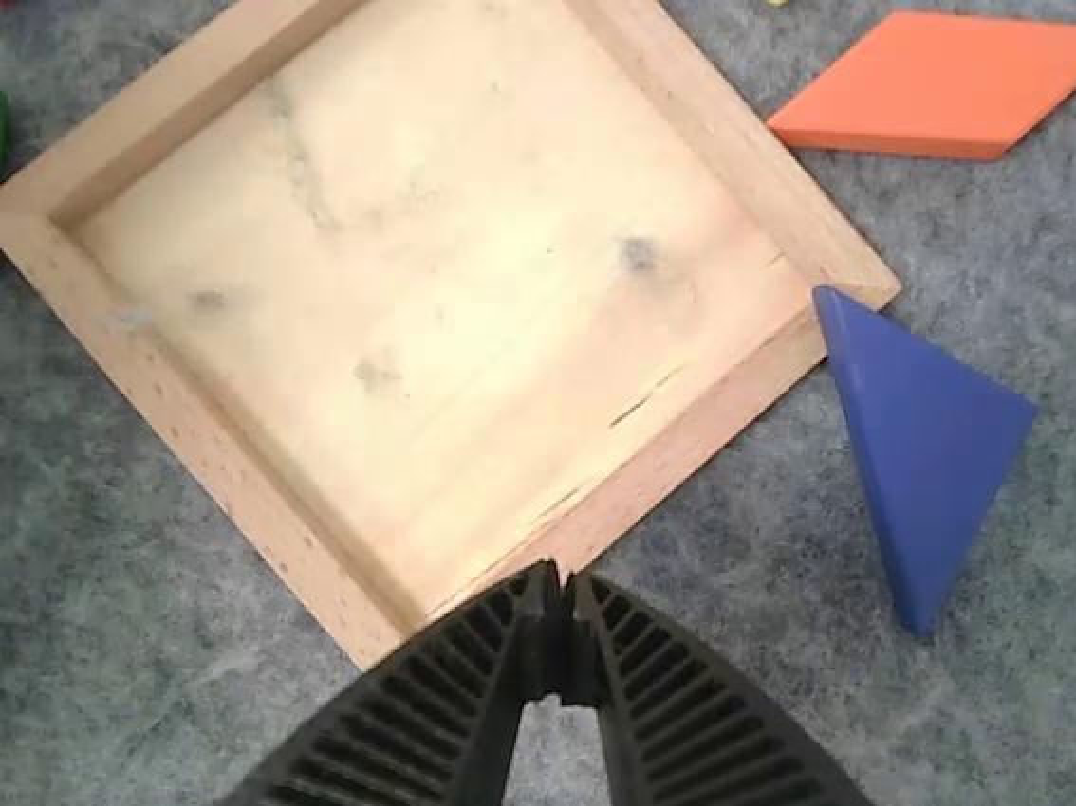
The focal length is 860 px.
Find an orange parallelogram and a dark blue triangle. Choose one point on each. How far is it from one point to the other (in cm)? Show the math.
Orange parallelogram: pixel (949, 82), depth ≈ 17.0 cm
Dark blue triangle: pixel (919, 446), depth ≈ 16.1 cm
Gap across the image ≈ 7.2 cm
Depth gap = 17.0 - 16.1 = 0.9 cm
Total distance = √(gap across the image² + depth gap²) = √(7.2² + 0.9²) = 7.3 cm
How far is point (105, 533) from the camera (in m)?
0.167
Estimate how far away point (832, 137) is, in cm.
17.0
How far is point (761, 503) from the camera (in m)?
0.170
